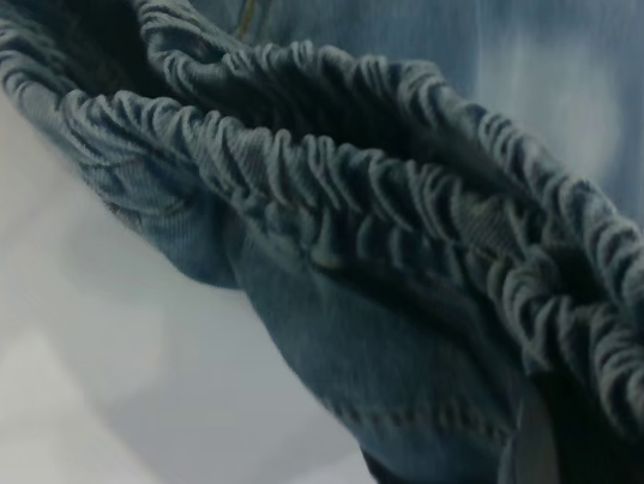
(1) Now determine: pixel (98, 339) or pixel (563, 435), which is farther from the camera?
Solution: Farther: pixel (98, 339)
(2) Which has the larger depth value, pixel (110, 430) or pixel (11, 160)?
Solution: Farther: pixel (110, 430)
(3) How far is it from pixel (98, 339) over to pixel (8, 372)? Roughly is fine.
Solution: Just about 31 millimeters.
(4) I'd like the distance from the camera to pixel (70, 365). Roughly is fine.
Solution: Roughly 250 millimeters from the viewpoint.
